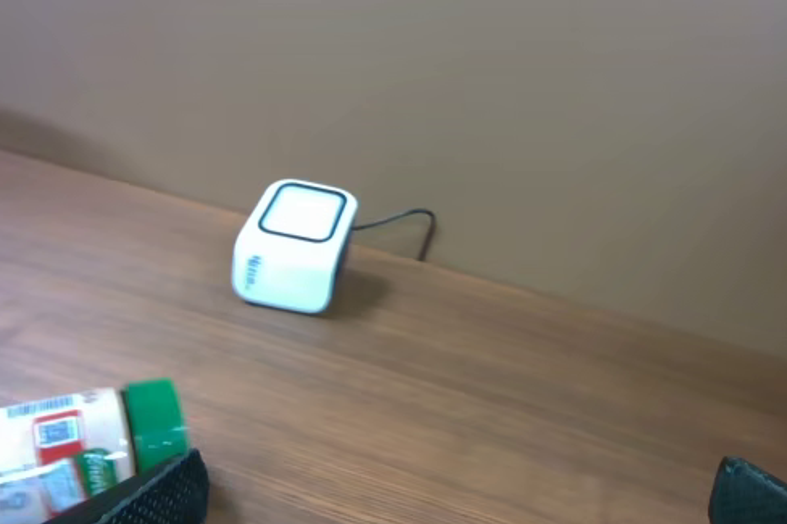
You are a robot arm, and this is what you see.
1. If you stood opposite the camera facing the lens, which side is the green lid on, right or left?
Right
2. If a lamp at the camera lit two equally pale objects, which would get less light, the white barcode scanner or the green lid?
The white barcode scanner
